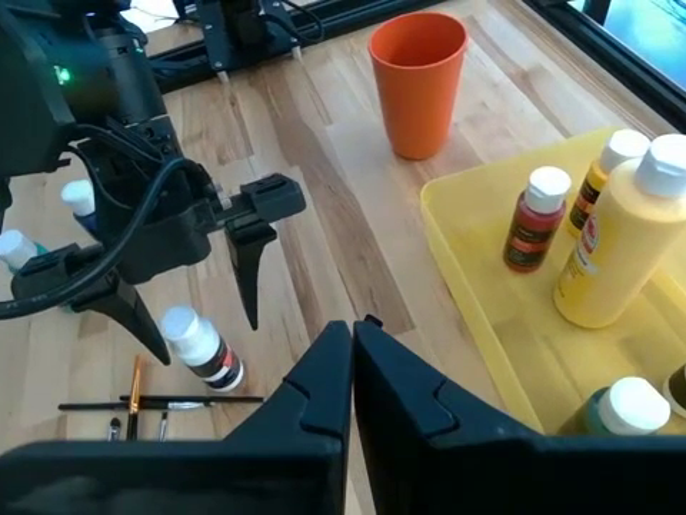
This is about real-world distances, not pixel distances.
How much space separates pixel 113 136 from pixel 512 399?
293 mm

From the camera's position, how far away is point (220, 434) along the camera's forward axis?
1.180ft

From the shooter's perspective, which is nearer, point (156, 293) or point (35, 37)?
point (35, 37)

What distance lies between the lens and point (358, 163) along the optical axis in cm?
50.7

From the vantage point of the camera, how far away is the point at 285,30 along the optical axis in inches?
25.03

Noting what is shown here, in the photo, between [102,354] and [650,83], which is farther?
[650,83]

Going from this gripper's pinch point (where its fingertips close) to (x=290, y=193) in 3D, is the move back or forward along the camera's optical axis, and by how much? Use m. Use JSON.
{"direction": "forward", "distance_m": 0.180}

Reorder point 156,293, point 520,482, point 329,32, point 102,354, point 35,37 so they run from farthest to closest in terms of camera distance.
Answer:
1. point 329,32
2. point 156,293
3. point 102,354
4. point 35,37
5. point 520,482

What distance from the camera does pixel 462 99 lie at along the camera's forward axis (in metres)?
0.544

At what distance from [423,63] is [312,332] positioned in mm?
285

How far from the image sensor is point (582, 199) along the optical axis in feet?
1.297

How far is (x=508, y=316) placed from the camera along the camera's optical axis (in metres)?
0.387

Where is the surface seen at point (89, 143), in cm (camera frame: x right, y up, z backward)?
(-13.6, 6.1, -23.8)

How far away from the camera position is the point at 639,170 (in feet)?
0.874

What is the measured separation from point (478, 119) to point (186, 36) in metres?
0.479

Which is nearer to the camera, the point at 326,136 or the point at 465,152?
the point at 465,152

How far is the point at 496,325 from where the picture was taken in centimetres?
38.4

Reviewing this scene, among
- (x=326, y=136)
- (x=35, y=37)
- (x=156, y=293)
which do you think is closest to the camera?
(x=35, y=37)

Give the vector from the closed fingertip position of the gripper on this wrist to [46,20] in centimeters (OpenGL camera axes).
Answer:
(-13.5, 12.4, -8.5)

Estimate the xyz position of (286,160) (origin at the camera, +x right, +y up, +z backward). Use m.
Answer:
(-0.065, 0.110, -0.525)

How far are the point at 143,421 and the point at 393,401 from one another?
0.366 meters

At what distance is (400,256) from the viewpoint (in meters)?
0.433

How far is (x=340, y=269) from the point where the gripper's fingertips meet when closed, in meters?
0.323

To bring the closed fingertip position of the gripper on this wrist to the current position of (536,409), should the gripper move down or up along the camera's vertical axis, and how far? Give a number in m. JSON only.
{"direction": "down", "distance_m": 0.092}

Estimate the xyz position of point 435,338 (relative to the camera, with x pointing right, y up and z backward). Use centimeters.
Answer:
(7.4, -6.6, -38.4)

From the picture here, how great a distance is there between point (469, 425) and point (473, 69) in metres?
0.588

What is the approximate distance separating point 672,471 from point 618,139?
1.200 feet
